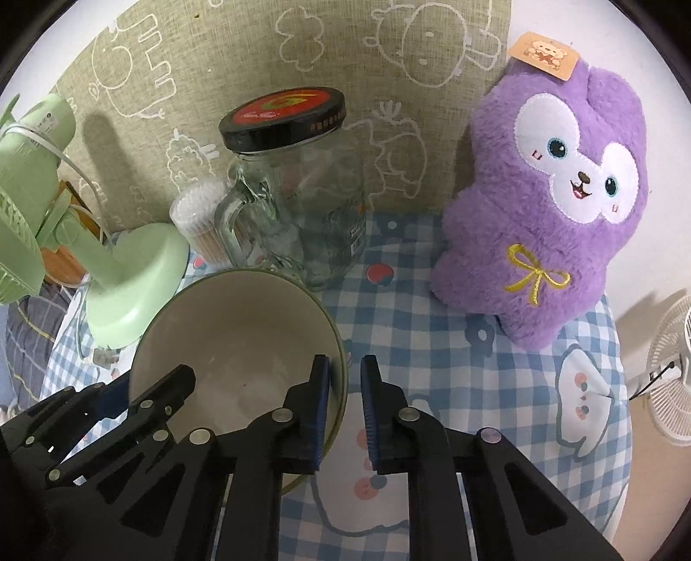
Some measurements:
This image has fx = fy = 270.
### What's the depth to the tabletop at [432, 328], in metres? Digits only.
0.188

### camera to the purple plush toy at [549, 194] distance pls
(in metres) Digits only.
0.100

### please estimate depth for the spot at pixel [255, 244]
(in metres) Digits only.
0.162

